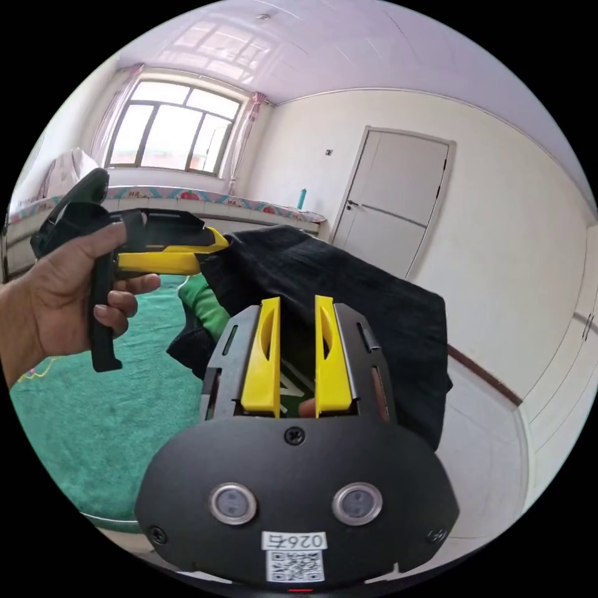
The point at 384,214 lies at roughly 2.29 m from the camera.
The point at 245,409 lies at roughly 0.06 m from the camera.
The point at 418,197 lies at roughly 1.88 m from the camera.
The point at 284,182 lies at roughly 3.18 m from the camera.
